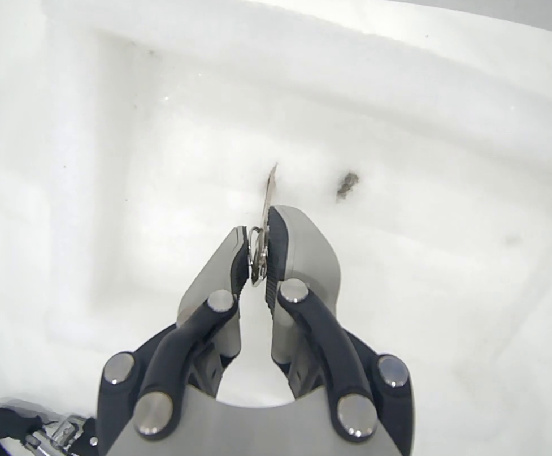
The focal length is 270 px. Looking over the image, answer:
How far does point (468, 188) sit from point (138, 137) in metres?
0.196

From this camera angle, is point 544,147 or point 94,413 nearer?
point 544,147

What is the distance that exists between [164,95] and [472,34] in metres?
0.170

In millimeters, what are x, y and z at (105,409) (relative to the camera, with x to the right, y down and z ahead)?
(-42, 45, 62)

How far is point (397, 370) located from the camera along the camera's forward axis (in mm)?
71

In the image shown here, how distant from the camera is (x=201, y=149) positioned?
0.510ft

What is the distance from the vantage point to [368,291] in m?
0.167

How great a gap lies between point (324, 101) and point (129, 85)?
4.55 inches

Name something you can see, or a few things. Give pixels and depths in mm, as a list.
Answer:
- foam tray [311,51]: 136 mm
- key [268,195]: 158 mm

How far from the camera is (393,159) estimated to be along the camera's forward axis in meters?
0.149

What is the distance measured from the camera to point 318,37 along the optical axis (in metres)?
0.135

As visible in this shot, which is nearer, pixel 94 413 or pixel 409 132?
pixel 409 132

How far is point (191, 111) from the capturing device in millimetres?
151

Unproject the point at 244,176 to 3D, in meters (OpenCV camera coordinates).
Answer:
(-0.020, -0.030, 0.158)

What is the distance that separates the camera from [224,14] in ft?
0.450

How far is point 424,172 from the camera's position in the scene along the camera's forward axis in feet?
0.494

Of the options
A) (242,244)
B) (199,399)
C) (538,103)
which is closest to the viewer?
(199,399)

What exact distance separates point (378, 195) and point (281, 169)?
5.7 cm
